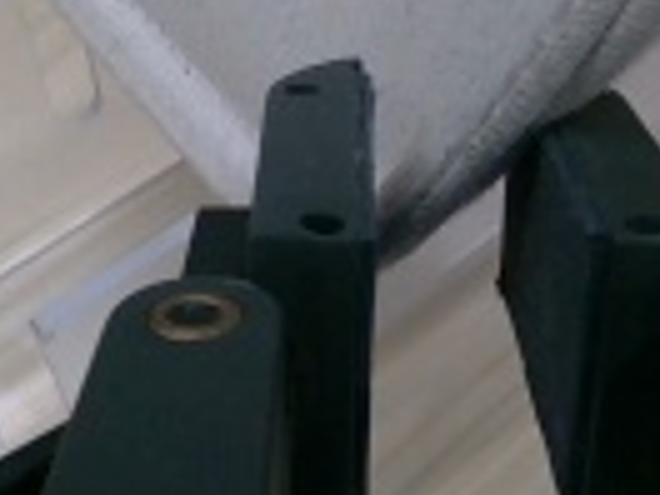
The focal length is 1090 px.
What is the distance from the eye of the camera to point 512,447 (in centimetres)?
20.1

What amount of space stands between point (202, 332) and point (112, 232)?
160 millimetres

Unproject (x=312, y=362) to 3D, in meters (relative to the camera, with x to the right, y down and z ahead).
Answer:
(-0.001, 0.009, 0.084)

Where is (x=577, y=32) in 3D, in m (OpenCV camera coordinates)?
(0.021, -0.018, 0.091)

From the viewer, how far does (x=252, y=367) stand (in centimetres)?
7.1

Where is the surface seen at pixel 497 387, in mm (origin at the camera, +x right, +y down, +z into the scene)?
(32, 26, 207)

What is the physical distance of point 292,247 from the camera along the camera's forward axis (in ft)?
0.27

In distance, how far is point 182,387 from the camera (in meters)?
0.07

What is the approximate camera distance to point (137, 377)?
71 millimetres

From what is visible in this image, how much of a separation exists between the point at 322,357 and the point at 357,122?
2.7 centimetres

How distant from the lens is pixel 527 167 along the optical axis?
0.329 feet

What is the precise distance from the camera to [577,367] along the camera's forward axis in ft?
0.28

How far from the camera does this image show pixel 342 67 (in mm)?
121

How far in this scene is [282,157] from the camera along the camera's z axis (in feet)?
0.31
